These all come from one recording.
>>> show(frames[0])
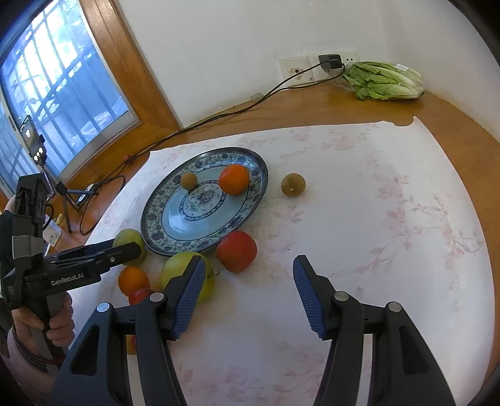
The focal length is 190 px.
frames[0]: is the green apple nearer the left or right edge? Left
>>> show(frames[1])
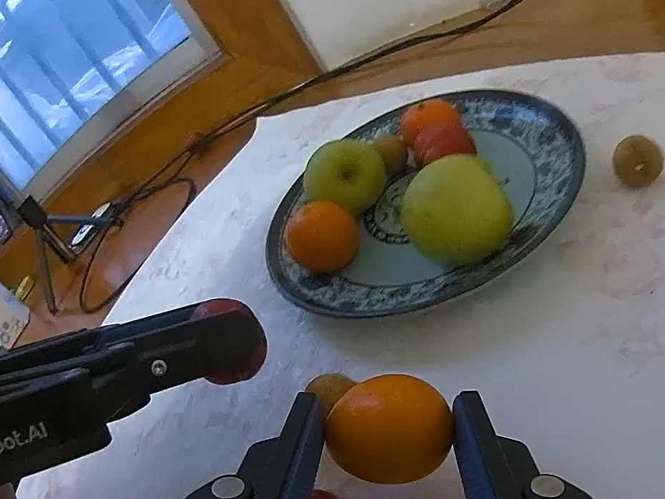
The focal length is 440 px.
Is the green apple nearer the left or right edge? Right
